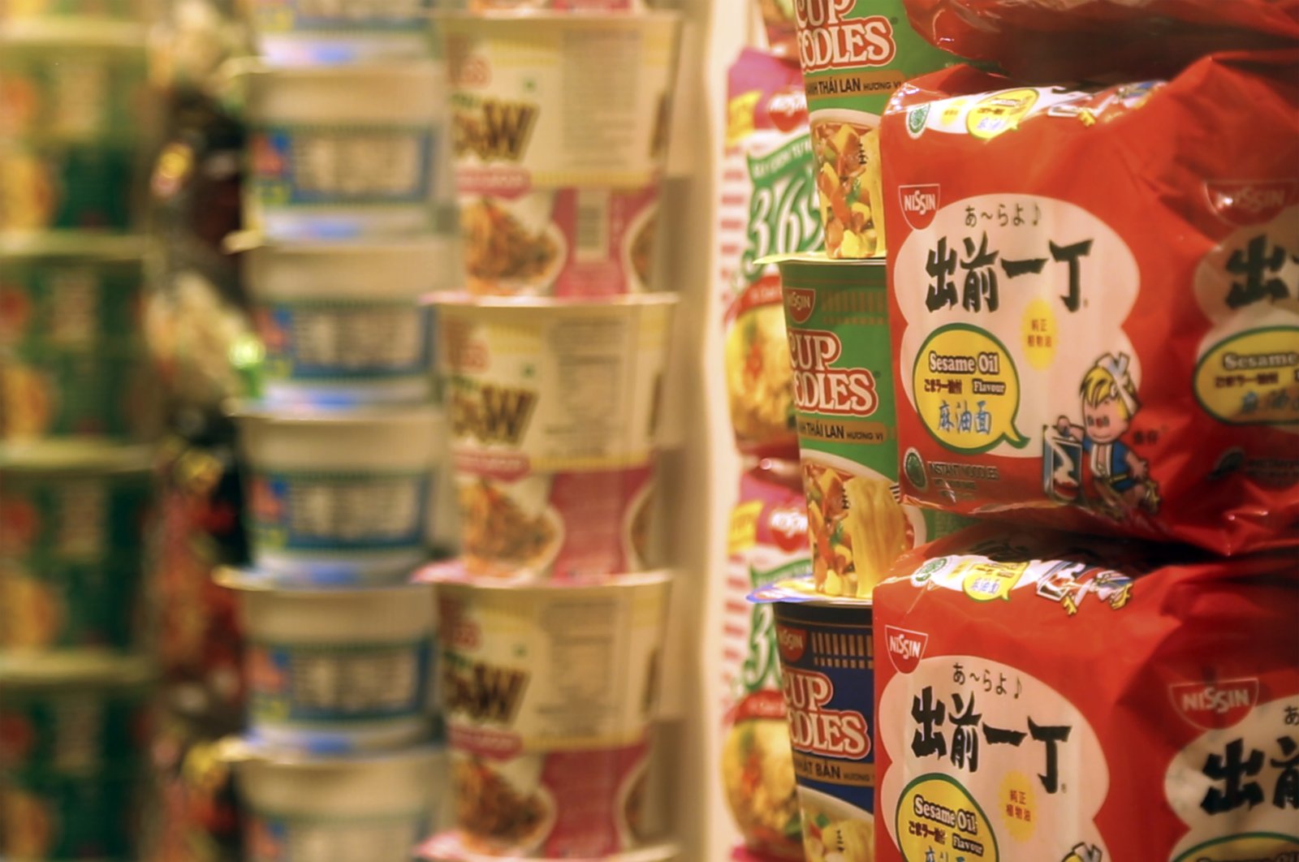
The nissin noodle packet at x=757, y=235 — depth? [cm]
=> about 92.6 centimeters
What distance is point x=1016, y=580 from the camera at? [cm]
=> about 71.5 centimeters
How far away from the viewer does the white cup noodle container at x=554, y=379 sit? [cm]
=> about 103.7 centimeters
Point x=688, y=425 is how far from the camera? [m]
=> about 1.074 meters
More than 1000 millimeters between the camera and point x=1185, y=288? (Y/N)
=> N
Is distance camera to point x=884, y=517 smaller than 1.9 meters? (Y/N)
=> Y
